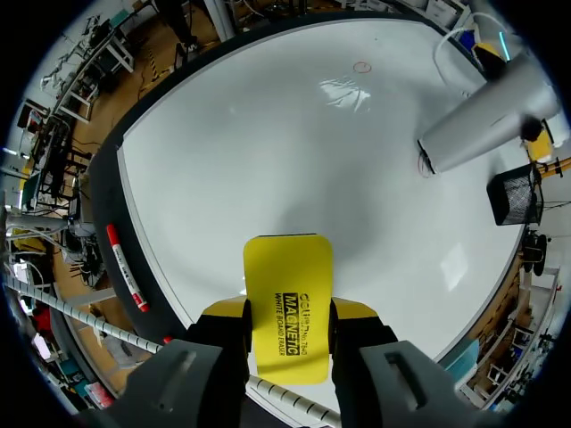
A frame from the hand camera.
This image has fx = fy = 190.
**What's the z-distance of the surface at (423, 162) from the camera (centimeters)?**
17.8 cm

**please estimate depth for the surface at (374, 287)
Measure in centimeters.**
17.1 cm

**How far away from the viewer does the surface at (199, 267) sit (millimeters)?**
182 mm

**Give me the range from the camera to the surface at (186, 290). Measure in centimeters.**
18.0 cm

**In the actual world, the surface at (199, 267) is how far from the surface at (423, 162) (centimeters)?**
28.5 cm

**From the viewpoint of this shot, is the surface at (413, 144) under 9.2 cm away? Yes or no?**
no

